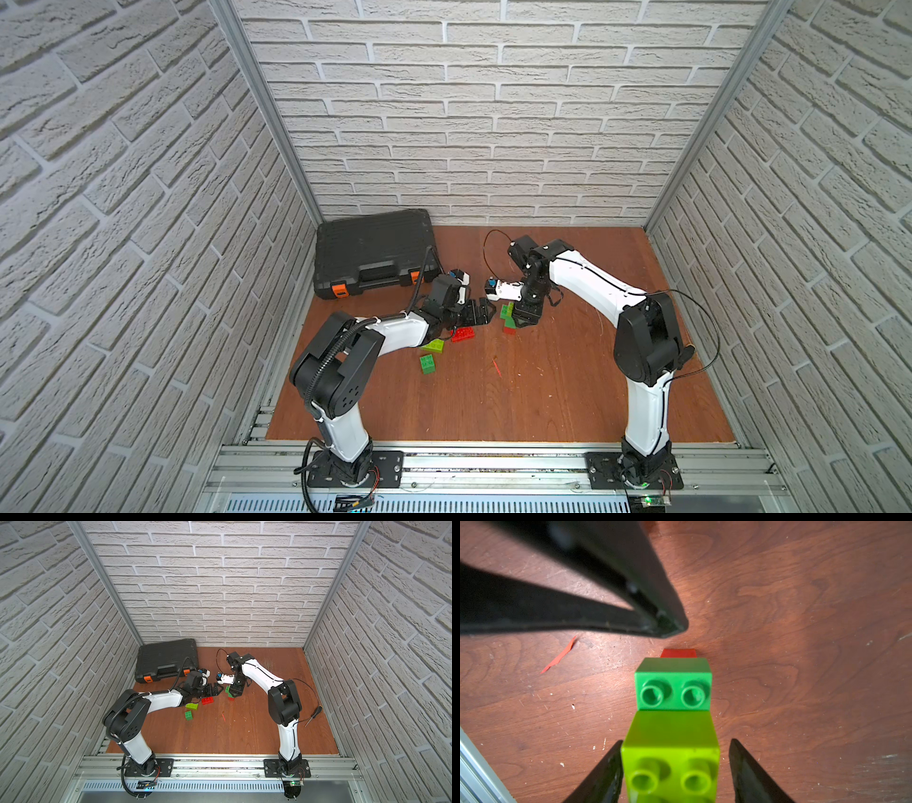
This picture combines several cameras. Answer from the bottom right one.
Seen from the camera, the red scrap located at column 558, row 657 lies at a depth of 16.8 centimeters.
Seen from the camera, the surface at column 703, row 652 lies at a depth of 15.9 centimeters.
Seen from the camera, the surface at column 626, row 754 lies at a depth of 5.6 centimeters.
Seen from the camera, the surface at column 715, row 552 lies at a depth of 13.2 centimeters.
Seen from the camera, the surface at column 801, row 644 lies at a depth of 15.3 centimeters.
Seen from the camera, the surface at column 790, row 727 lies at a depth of 18.4 centimeters.
